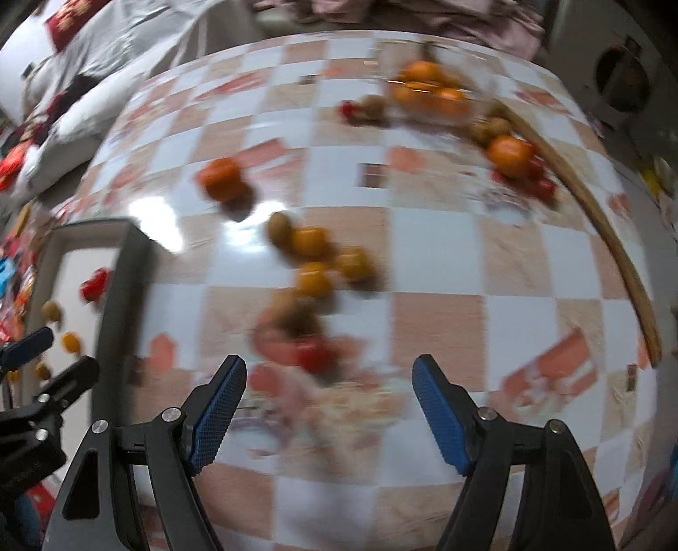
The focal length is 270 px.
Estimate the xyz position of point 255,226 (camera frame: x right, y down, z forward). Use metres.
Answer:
(-0.062, -0.037, 0.195)

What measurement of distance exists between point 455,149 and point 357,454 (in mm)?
247

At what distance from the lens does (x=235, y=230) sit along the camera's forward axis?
0.196m

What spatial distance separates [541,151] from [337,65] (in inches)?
10.08

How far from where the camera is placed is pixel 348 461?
13.7 centimetres

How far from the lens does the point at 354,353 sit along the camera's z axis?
0.160 metres

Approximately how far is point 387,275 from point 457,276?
0.048 meters

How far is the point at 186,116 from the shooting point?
0.264m

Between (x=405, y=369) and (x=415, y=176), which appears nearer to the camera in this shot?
(x=405, y=369)

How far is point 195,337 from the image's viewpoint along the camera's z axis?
17.1cm

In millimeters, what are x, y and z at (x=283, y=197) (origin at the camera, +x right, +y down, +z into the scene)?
(-42, -61, 201)

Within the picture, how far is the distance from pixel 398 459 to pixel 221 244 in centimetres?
19.4

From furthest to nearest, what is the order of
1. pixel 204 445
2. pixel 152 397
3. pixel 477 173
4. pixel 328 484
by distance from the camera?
pixel 477 173, pixel 152 397, pixel 328 484, pixel 204 445

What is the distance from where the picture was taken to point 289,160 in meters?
0.214

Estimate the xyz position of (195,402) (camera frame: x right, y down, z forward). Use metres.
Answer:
(-0.046, 0.041, 0.072)

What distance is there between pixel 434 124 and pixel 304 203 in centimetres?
14.1

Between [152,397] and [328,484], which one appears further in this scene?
[152,397]

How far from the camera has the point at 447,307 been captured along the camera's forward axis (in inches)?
6.44

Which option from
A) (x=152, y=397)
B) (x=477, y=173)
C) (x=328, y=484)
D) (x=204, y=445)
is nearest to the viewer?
(x=204, y=445)

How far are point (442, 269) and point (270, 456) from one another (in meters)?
0.166

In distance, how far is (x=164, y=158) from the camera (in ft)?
0.786

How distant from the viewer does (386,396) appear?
0.149 metres
